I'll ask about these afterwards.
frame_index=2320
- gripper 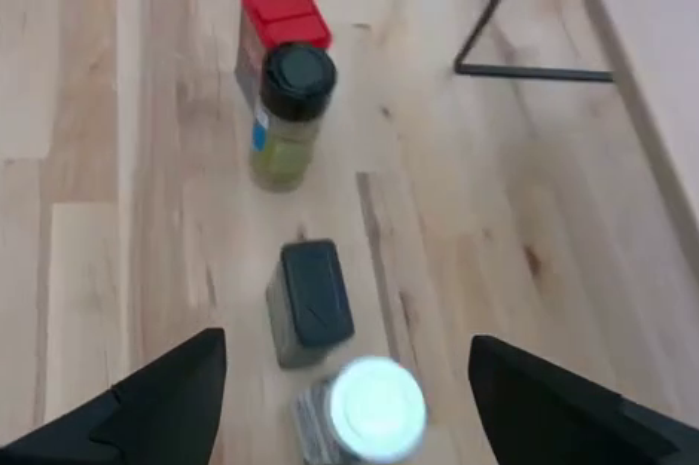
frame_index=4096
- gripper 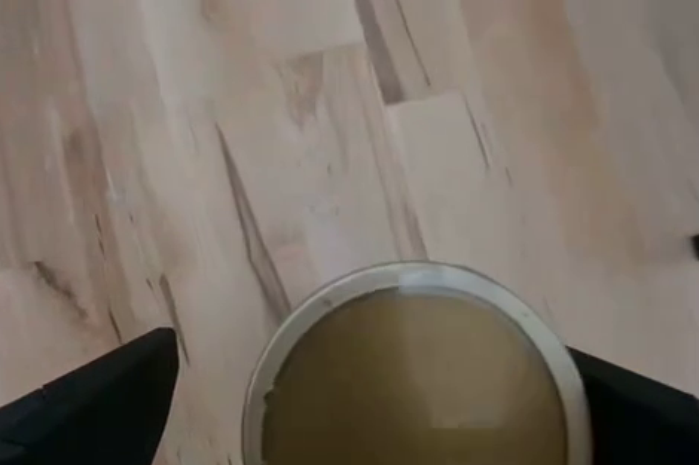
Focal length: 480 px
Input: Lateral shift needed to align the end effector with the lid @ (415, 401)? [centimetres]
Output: 0.8 cm to the right
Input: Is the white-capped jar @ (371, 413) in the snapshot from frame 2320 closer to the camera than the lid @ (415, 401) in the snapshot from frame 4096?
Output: No
